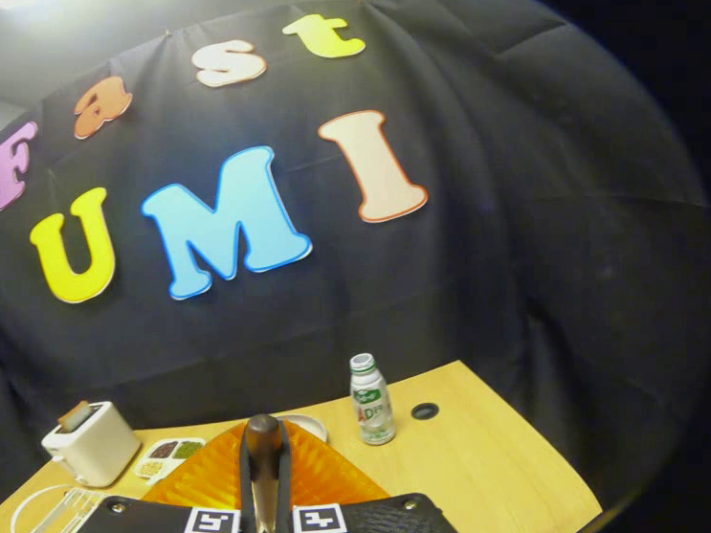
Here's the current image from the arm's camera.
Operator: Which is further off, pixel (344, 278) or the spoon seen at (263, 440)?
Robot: Pixel (344, 278)
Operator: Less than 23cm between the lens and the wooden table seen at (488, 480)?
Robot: No
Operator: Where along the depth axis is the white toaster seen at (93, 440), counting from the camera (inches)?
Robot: 14.7in
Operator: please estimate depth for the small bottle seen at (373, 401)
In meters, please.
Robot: 0.450m
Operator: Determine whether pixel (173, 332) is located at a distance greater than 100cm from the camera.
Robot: No
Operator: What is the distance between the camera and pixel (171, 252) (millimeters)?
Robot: 663mm
